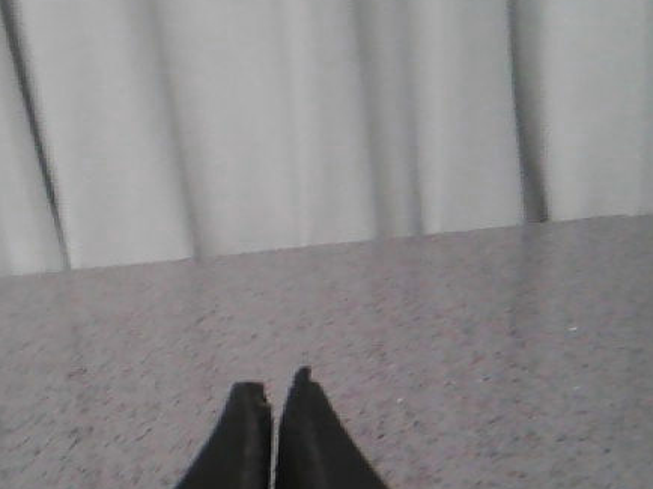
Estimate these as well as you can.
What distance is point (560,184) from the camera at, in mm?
661
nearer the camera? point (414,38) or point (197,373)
point (197,373)
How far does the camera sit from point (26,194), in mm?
564
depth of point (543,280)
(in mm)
549
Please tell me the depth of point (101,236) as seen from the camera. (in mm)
592
